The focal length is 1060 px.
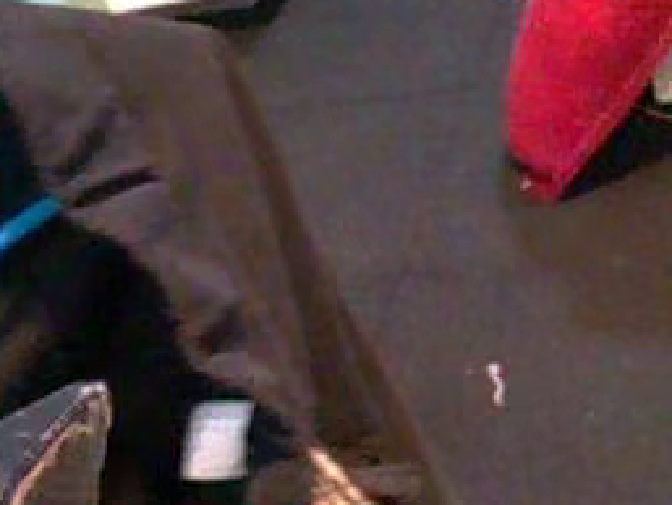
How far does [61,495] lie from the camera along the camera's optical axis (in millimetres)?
92

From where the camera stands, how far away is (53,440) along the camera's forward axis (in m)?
0.093

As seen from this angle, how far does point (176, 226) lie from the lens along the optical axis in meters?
0.295

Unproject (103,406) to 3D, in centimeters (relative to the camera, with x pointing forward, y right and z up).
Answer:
(10.6, -2.3, -1.5)

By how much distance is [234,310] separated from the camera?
299 millimetres

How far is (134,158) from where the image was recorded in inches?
11.42

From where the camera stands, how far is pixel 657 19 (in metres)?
1.165

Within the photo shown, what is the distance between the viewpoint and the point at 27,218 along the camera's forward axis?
0.303m

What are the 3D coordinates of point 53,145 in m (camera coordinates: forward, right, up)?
(0.274, -0.072, 0.027)

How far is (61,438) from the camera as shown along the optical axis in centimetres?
9.4

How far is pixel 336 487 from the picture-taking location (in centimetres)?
34.4
